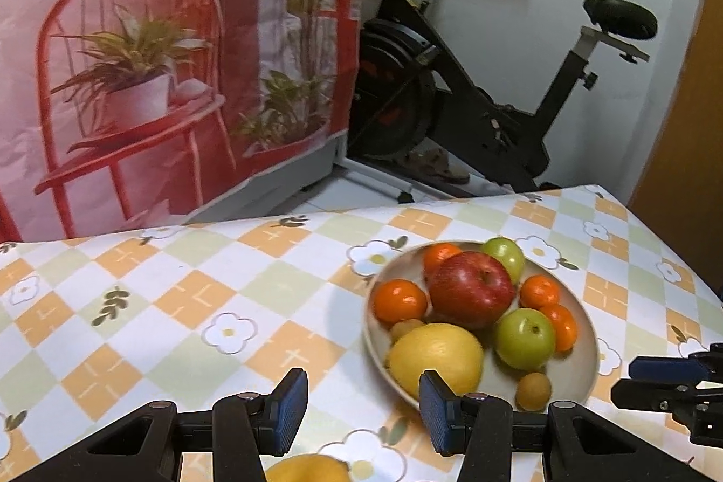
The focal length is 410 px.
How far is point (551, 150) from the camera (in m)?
1.323
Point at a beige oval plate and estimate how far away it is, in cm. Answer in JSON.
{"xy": [571, 372], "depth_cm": 29.3}
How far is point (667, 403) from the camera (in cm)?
16.9
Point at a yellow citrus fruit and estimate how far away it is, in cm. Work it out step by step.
Pixel: (445, 348)
Edge pixels: (385, 363), (482, 356)
Apparent size = sqrt((482 - 385)^2 + (363 - 356)^2) = 97 px
Physical size ≈ 6.4 cm
Depth = focal length * physical size / apparent size = 410 * 6.4 / 97 = 27.1 cm
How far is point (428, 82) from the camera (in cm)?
114.8
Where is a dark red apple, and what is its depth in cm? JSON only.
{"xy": [472, 289], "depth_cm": 28.4}
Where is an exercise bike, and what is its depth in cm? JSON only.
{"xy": [397, 107], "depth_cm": 124.2}
